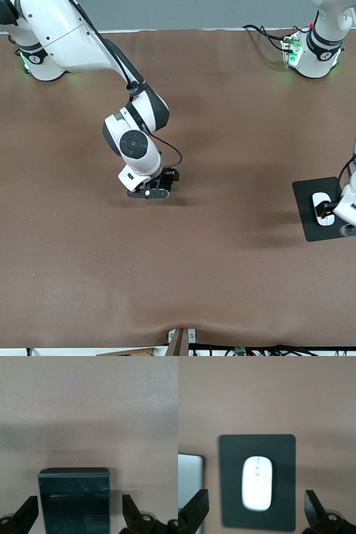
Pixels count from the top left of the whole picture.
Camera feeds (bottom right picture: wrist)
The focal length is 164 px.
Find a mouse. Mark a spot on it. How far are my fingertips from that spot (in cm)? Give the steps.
Where the fingertips would meet: at (256, 498), depth ≈ 16.4 cm
Mouse: at (256, 483), depth ≈ 32.5 cm
Forward = object depth - fingertip depth = 32.5 - 16.4 = 16.1 cm
Right of the fingertips ≈ -1.0 cm
Down from the fingertips ≈ 2.9 cm
Total distance = sqrt(forward^2 + right^2 + down^2) = sqrt(16.1^2 + (-1.0)^2 + 2.9^2) = 16.4 cm
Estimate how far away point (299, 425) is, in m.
0.325
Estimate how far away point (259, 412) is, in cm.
33.2
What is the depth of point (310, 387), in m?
0.317
